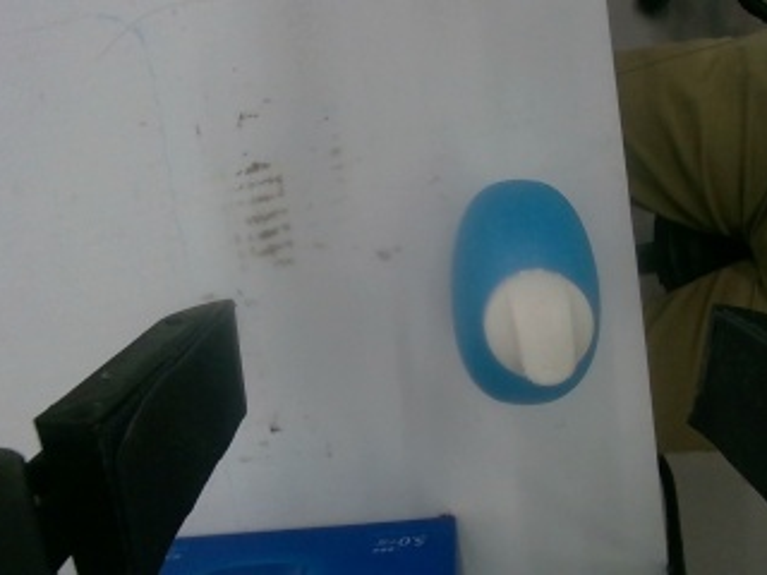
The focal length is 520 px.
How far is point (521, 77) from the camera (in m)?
0.333
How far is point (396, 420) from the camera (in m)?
0.358
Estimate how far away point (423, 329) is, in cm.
35.1
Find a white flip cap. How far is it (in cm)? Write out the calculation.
Location: (535, 327)
Edges: (490, 300), (587, 348)
Span in pixels = √((587 − 490)² + (348 − 300)²) = 108 px
Actual span ≈ 3.2 cm
Distance = focal length × actual span ÷ span in pixels = 520 × 3.2 ÷ 108 = 15.4 cm
